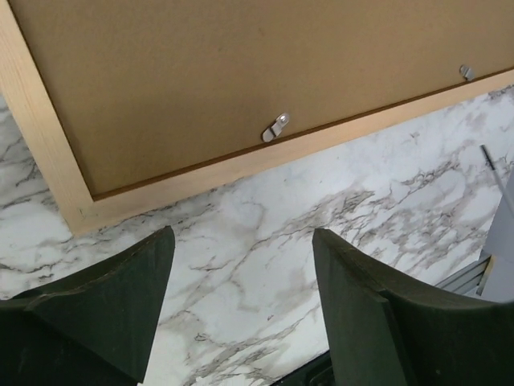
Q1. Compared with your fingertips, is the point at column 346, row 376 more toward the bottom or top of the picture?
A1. Bottom

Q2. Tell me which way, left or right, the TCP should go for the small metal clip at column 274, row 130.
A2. Right

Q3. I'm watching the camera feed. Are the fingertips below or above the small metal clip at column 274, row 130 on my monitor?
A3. Below

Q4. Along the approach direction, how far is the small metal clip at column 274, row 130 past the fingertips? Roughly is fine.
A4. 3 in

